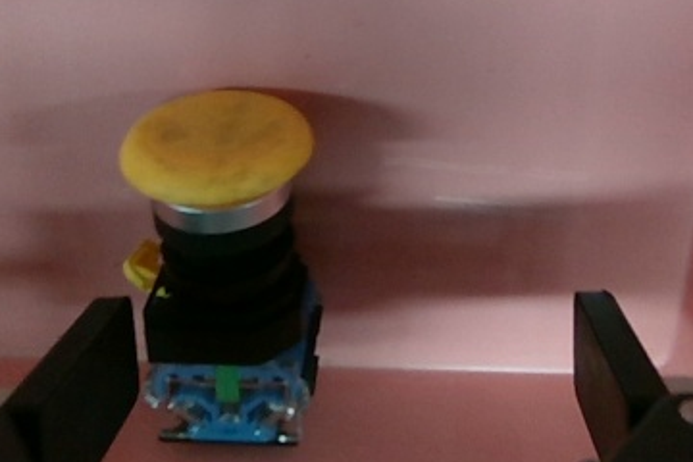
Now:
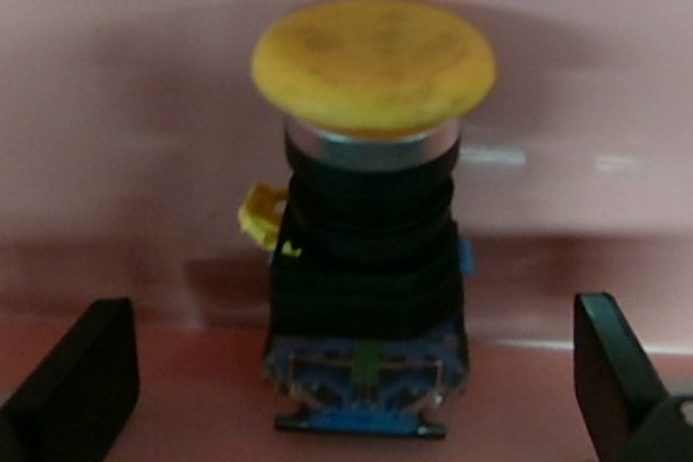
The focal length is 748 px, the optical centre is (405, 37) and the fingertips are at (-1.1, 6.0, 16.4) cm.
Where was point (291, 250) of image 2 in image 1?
[164, 294]
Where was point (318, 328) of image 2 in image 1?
[186, 356]
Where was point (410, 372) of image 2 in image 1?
[265, 390]
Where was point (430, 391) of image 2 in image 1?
[283, 405]
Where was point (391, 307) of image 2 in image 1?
[245, 335]
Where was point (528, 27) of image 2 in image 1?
[352, 107]
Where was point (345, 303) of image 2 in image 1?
[208, 332]
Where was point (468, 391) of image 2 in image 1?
[315, 405]
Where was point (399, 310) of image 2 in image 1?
[249, 341]
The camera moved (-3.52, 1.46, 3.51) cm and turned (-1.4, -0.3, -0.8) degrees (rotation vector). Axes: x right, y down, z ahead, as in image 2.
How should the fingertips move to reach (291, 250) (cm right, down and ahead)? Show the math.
In image 1: (164, 294)
Lens distortion: small
With the camera's turn undone = (164, 294) rotated by (1.4, 0.3, 0.8) degrees = (167, 270)
Parallax in x = 167 - 291 = -124 px
Pixels from centre = 167 - 405 = -238 px
Depth = (focal length × move right - pixels from centre × move ahead) / parallax = (748 × (-3.52) - (-238) × 3.51) / (-124) = (-2632.96 - (-835.38)) / (-124) = -1797.58 / (-124) = 14.5 cm
Right of the camera = (x - centre x) × depth / focal length = (291 - 405) × 14.5 / 748 = -2.2 cm
Down from the camera = (y - centre y) × depth / focal length = (250 - 37) × 14.5 / 748 = 4.1 cm
From the fingertips = (right, down, depth) - fingertips = (-2.2, 4.1, 14.5) - (-1.1, 6.0, 16.4) = (-1.1, -1.9, -1.9) cm
Is that point where the fingertips would close? no
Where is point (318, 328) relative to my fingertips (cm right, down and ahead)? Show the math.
In image 1: (186, 356)
Lens distortion: small
With the camera's turn undone = (186, 356) rotated by (1.4, 0.3, 0.8) degrees = (188, 331)
Parallax in x = 188 - 318 = -130 px
Pixels from centre = 188 - 405 = -217 px
Depth = (focal length × move right - pixels from centre × move ahead) / parallax = (748 × (-3.52) - (-217) × 3.51) / (-130) = (-2632.96 - (-761.67)) / (-130) = -1871.29 / (-130) = 14.4 cm
Right of the camera = (x - centre x) × depth / focal length = (318 - 405) × 14.4 / 748 = -1.7 cm
Down from the camera = (y - centre y) × depth / focal length = (328 - 37) × 14.4 / 748 = 5.6 cm
From the fingertips = (right, down, depth) - fingertips = (-1.7, 5.6, 14.4) - (-1.1, 6.0, 16.4) = (-0.6, -0.4, -2.0) cm
Is that point where the fingertips would close? yes
